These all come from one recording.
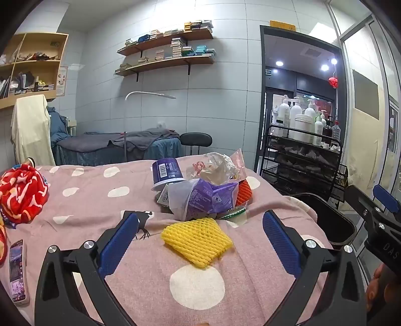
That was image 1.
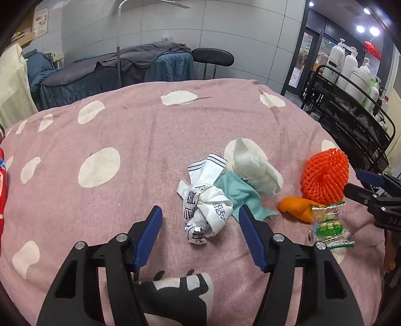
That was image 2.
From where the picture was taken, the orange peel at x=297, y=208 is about 6.8 inches away.
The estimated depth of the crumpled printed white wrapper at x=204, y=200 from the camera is 4.3 inches.
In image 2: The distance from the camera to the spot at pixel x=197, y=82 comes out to 12.5 inches.
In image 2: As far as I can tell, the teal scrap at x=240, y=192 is 5.9 inches from the camera.
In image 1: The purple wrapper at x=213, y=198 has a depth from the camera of 11.5 inches.
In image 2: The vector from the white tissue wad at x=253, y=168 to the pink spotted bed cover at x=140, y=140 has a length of 5.9 inches.
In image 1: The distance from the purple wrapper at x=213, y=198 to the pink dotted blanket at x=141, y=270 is 7.3 inches.
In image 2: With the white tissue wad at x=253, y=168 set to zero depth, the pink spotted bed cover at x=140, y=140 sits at 1.7 inches.
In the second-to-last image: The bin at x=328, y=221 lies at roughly 16.1 inches from the camera.
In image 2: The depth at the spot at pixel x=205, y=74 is 41.5 inches.
